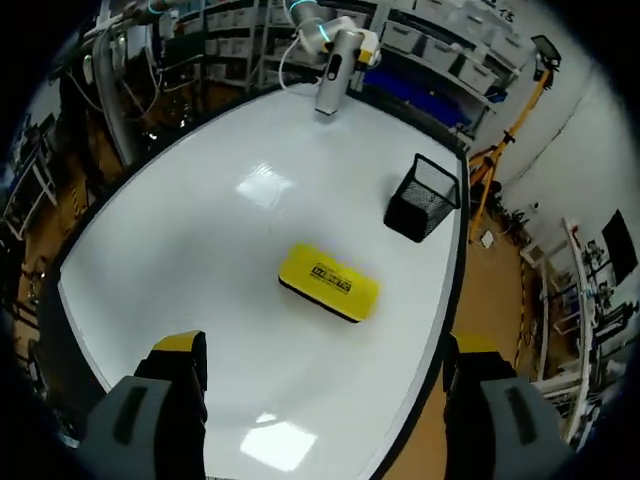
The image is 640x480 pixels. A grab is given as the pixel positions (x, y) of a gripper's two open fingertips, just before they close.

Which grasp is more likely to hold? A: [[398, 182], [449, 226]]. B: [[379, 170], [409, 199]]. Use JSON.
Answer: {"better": "A", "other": "finger_hits_object"}

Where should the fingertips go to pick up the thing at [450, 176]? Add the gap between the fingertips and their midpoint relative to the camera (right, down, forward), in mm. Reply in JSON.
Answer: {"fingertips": [[400, 181], [452, 213]], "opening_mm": 90, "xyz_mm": [141, -64, 260]}

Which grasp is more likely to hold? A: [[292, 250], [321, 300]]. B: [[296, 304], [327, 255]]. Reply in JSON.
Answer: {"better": "B", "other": "finger_hits_object"}

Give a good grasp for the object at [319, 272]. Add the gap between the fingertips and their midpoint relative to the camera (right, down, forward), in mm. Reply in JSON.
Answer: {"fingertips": [[312, 318], [344, 260]], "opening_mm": 82, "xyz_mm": [5, 50, 240]}

